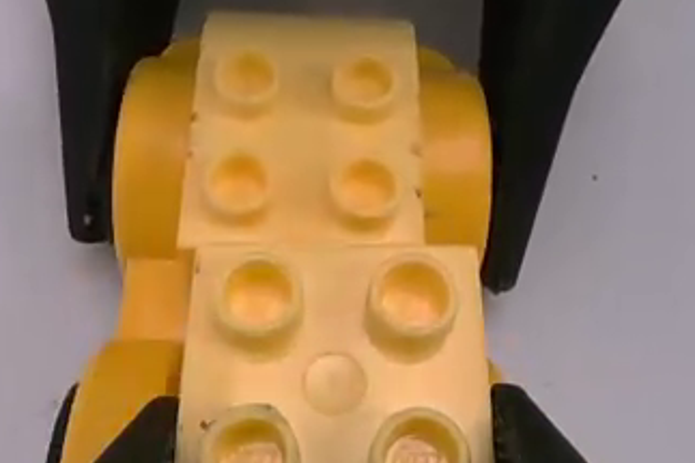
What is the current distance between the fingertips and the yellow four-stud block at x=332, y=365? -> 14 millimeters.
